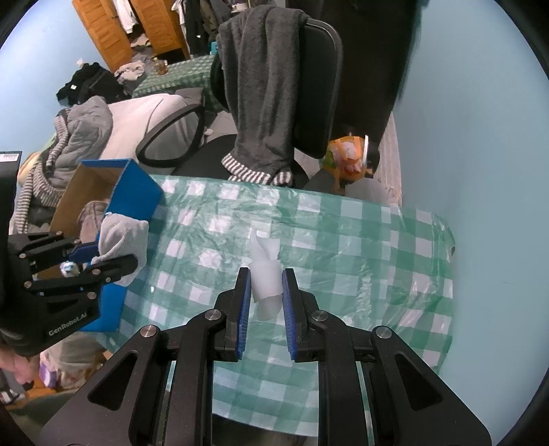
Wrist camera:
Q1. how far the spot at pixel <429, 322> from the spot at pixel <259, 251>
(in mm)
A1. 307 mm

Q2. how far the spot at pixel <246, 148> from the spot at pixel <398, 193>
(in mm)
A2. 543 mm

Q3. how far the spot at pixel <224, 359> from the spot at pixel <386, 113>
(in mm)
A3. 1082 mm

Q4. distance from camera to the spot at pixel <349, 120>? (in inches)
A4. 34.9 in

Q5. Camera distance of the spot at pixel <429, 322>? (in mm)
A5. 226 mm

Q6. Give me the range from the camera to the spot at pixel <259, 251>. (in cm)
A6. 12.7 cm

